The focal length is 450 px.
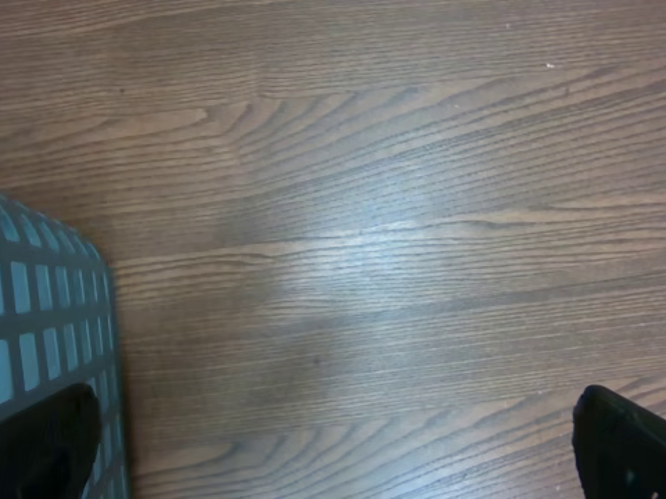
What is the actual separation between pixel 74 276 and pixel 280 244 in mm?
160

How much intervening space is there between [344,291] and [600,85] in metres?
0.304

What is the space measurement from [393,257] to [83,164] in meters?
0.278

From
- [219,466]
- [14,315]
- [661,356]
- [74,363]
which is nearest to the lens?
[14,315]

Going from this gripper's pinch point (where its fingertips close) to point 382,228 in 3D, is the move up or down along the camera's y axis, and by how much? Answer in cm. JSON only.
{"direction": "up", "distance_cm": 5.3}

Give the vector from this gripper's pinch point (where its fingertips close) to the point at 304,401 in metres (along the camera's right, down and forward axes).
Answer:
(-0.023, 0.095, 0.287)

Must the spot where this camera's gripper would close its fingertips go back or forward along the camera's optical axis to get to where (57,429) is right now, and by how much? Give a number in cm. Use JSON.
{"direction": "back", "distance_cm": 2.0}

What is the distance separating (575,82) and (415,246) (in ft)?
0.705

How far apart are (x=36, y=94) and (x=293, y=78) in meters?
0.221

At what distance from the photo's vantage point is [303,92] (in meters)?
0.398

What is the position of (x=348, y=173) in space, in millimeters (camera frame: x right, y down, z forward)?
(14, -66, 396)

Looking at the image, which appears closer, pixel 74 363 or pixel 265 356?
pixel 74 363

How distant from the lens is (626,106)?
415mm

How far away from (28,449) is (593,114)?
18.67 inches

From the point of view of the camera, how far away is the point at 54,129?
383 millimetres

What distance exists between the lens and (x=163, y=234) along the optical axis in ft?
1.257

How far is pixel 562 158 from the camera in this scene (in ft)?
1.339

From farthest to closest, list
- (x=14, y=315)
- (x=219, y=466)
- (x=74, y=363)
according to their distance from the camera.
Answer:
(x=219, y=466)
(x=74, y=363)
(x=14, y=315)

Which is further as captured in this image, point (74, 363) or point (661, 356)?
point (661, 356)

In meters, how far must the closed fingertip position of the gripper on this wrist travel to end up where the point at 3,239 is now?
0.193

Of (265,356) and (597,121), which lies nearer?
(265,356)

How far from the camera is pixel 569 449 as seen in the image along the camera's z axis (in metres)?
0.392

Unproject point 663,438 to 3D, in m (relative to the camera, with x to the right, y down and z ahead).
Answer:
(0.052, 0.030, 0.071)

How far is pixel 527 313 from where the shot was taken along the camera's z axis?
39.7 cm

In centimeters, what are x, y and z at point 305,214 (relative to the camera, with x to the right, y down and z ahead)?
(-2.3, -3.1, 39.1)

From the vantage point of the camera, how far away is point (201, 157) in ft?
1.277

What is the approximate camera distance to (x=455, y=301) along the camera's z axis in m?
0.394
